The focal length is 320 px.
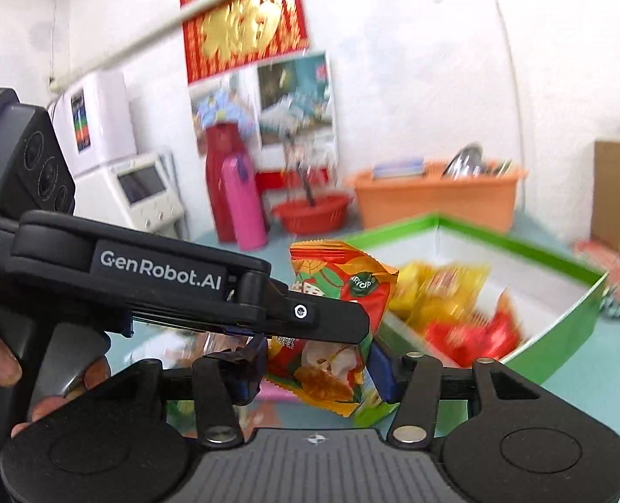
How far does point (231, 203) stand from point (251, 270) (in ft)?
1.92

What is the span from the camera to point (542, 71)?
1.675ft

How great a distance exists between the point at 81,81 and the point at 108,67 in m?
0.25

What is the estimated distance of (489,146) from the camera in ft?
2.06

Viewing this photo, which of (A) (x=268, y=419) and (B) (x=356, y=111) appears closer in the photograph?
(A) (x=268, y=419)

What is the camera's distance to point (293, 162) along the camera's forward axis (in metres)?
0.71

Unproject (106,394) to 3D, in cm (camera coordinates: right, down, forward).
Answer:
(-5.2, 3.6, 6.4)

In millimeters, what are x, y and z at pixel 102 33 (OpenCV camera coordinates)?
(-764, -807, 783)

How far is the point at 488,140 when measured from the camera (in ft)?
2.05

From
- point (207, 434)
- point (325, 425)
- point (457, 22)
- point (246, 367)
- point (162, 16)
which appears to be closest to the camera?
point (207, 434)

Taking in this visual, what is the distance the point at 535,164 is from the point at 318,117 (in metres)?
0.53

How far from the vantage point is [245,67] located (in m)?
0.71

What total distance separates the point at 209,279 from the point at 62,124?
1.04 metres

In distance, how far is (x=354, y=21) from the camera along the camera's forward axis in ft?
2.00

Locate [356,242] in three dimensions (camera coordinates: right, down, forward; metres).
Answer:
(0.061, -0.012, 0.413)

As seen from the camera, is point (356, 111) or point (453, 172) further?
point (356, 111)

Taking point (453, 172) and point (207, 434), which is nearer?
point (207, 434)

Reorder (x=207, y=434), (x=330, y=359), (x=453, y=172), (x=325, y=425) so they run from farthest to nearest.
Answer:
(x=453, y=172)
(x=325, y=425)
(x=330, y=359)
(x=207, y=434)

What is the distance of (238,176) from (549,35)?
808 millimetres

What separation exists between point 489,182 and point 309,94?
1.515 feet

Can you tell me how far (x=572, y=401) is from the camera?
167 millimetres

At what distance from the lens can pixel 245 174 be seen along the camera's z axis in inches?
24.42

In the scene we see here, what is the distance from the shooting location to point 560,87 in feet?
1.67
